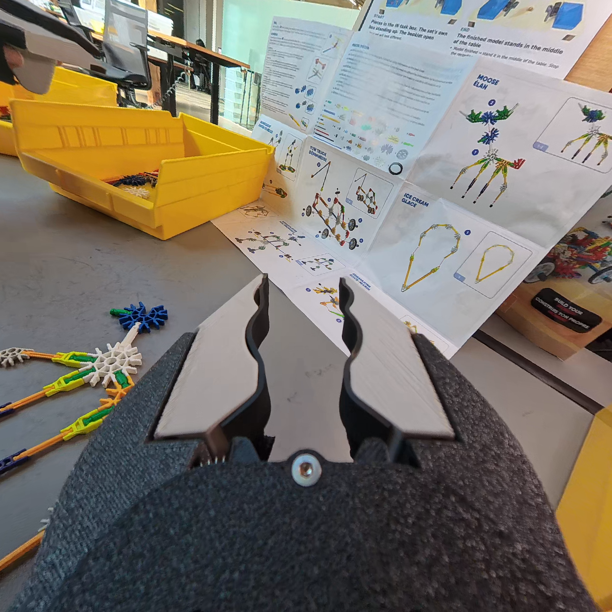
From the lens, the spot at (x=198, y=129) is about 0.51 metres away.
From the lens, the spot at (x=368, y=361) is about 0.08 metres away.
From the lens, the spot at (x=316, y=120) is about 0.41 metres away.
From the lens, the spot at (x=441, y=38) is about 0.33 metres away.
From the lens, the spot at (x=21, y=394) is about 0.17 metres away.
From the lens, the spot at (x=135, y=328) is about 0.22 metres away.
